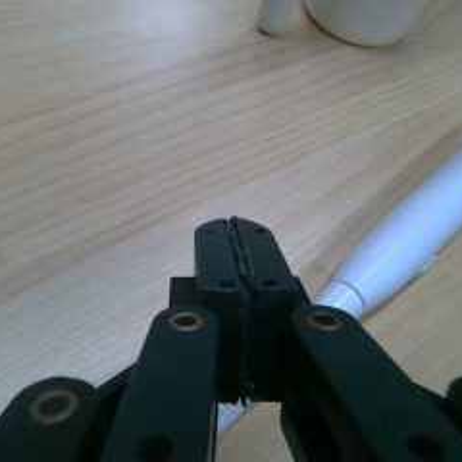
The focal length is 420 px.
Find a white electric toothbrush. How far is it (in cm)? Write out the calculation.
Pixel: (434, 214)
Opposite edges: (411, 196), (452, 237)
Apparent span = √((452 - 411)² + (237 - 196)²) = 58 px
Real span ≈ 2.3 cm
Distance from the camera = focal length × real span / apparent span = 420 × 2.3 / 58 = 16.7 cm
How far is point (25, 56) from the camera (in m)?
0.20
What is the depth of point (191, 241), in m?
0.17
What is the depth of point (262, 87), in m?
0.22
